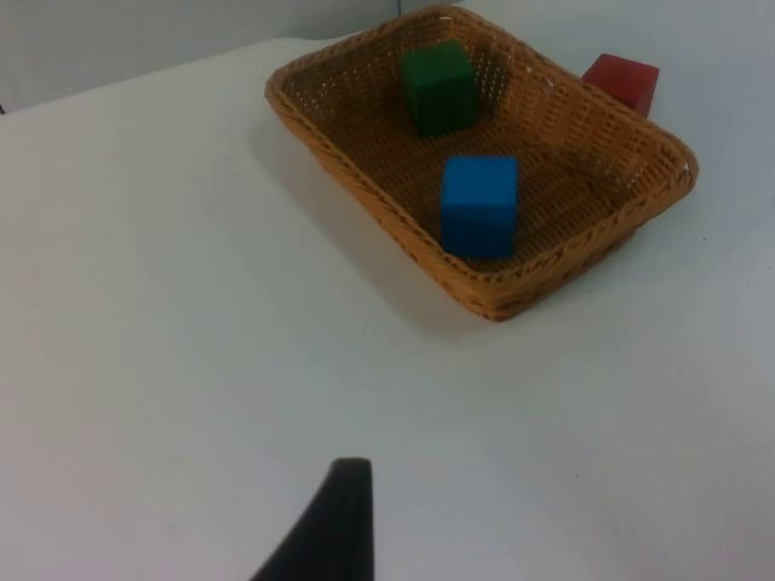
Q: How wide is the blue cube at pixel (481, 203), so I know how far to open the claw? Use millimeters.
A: 48 mm.
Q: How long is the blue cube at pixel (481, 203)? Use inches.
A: 2.8 in.
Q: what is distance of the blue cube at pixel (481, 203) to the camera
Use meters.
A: 0.480 m.
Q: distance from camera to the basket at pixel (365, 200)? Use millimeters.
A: 497 mm.
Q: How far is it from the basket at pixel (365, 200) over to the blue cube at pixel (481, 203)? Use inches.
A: 3.1 in.
